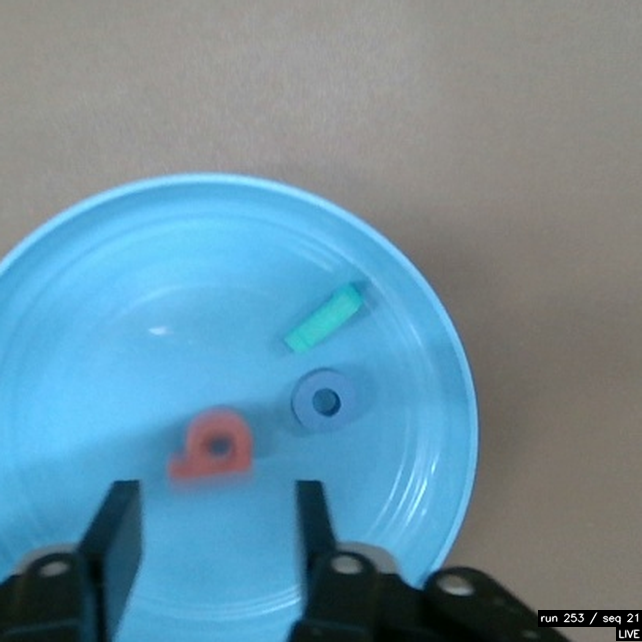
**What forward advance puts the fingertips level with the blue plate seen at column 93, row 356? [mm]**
Estimated 72 mm.

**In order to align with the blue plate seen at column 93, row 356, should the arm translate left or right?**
Left, that's it.

